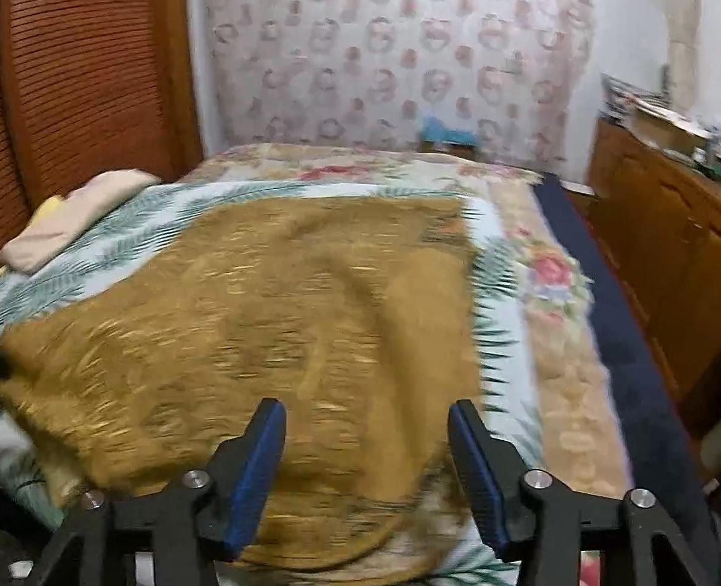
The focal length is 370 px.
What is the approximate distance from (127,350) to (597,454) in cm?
58.4

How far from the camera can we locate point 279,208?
15.36 inches

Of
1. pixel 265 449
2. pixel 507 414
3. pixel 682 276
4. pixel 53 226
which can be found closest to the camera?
pixel 265 449

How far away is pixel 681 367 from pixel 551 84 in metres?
1.575

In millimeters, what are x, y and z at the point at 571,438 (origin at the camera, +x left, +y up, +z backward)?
(-311, -209, -459)

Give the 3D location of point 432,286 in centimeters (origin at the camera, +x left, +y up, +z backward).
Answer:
(-5.5, 0.5, -28.4)

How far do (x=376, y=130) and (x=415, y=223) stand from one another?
6.235 feet

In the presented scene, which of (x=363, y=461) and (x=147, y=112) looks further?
(x=147, y=112)

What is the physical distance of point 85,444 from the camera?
0.495 feet

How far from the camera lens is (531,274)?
78.8cm

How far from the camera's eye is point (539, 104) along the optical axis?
172.6 cm

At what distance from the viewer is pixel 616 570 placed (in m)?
0.047

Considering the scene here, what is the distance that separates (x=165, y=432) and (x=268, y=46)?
2310 mm

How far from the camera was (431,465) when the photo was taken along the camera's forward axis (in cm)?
18.1

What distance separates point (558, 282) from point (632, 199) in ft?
3.544

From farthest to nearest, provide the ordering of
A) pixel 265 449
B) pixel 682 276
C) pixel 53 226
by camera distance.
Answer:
pixel 682 276
pixel 53 226
pixel 265 449

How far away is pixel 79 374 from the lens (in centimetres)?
17.7

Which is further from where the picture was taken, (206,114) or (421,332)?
(206,114)

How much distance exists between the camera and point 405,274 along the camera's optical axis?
0.951 feet

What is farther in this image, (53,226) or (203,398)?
(53,226)

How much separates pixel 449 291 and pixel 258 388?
0.161 meters

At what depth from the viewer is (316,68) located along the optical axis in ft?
6.177

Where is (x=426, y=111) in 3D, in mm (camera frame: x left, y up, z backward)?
(-368, 1034, -1929)
